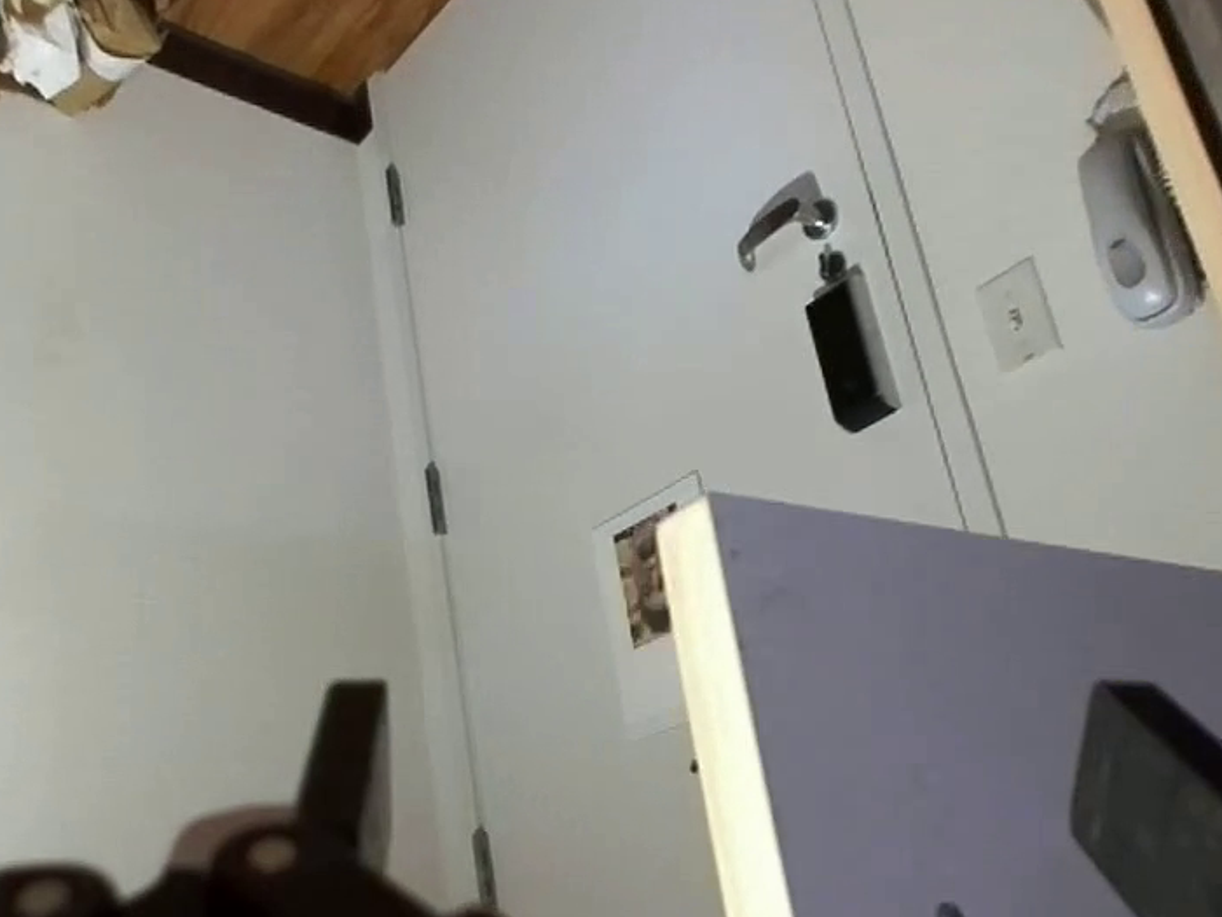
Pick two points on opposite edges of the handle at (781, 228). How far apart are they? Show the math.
True span ~ 14.1 cm
Endpoints: (738, 261), (825, 196)
Apparent span = sqrt((825 - 738)**2 + (261 - 196)**2) = 109 px
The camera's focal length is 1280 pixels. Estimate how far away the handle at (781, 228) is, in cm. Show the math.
Depth = focal length * true span / apparent span = 1280 * 14.1 / 109 = 165.6 cm
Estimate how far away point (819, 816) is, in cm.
24.3
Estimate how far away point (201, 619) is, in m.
2.086
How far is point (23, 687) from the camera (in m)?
1.879
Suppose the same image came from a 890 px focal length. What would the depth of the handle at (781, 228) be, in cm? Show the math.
Depth = focal length * true span / apparent span = 890 * 14.1 / 109 = 115.1 cm
